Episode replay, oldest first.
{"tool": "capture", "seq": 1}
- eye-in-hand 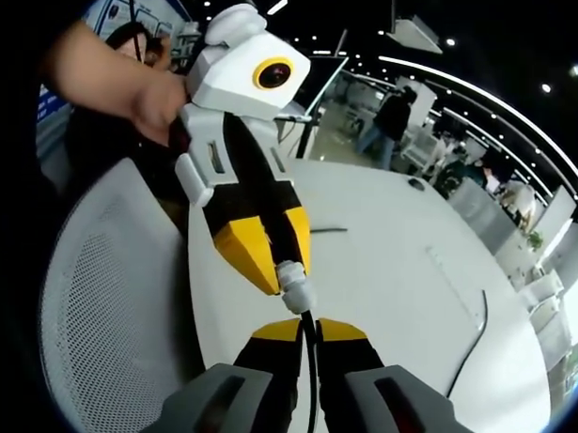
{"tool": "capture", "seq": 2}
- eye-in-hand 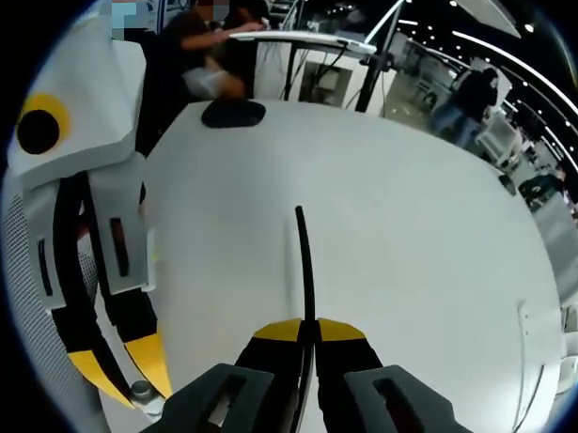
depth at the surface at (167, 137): 24.6 centimeters.
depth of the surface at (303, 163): 23.3 centimeters.
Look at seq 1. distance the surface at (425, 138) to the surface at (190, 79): 313.6 centimeters.
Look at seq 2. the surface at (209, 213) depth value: 17.8 centimeters.
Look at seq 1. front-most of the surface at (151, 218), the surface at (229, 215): The surface at (229, 215).
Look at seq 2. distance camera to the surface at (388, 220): 19.8 centimeters.
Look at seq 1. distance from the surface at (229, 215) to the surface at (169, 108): 9.4 centimeters.
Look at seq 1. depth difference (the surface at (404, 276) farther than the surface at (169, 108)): 26.8 centimeters.
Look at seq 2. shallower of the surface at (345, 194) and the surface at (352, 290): The surface at (352, 290).
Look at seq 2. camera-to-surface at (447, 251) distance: 18.2 centimeters.
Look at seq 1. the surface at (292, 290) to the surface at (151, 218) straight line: 27.8 centimeters.
